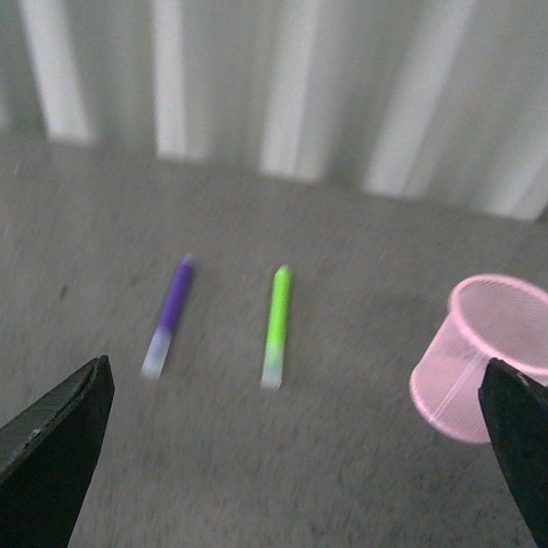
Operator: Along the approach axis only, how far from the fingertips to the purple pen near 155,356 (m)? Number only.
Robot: 0.221
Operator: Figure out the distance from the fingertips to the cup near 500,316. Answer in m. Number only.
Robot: 0.316
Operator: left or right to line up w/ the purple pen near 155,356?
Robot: left
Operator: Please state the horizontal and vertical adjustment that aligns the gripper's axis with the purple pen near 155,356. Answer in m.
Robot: 0.088 left / 0.177 down
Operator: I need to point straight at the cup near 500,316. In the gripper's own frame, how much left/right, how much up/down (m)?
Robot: 0.187 right / 0.133 down
